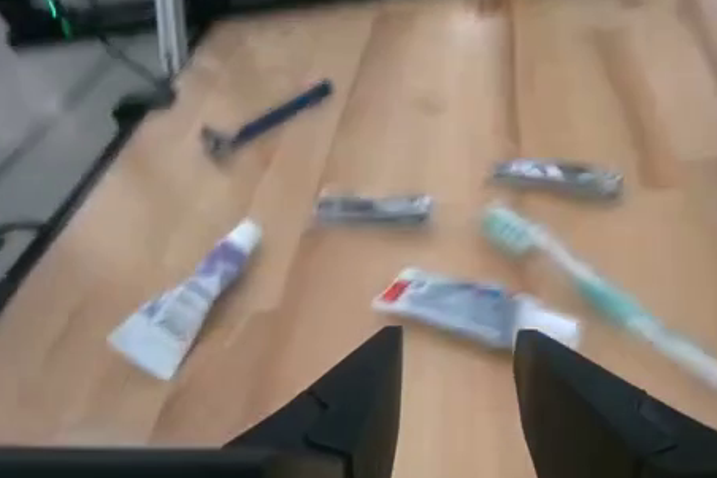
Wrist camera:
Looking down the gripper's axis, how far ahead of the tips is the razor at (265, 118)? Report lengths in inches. 12.9 inches from the fingertips.
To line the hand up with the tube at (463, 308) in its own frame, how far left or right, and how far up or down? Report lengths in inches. To line the gripper up with the tube at (463, 308) in its own frame, it should move 0.4 inches to the right and 2.1 inches down.
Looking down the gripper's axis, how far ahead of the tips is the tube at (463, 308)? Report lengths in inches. 5.1 inches from the fingertips.
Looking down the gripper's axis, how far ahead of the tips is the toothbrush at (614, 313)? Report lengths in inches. 4.8 inches from the fingertips.
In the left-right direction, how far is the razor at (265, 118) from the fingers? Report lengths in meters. Approximately 0.135 meters to the left.
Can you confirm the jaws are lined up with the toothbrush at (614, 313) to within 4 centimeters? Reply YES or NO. NO
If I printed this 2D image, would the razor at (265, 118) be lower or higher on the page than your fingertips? The razor at (265, 118) is higher in the 2D image.
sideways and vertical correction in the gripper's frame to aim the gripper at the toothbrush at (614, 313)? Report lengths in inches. It's 3.2 inches to the right and 2.1 inches down.
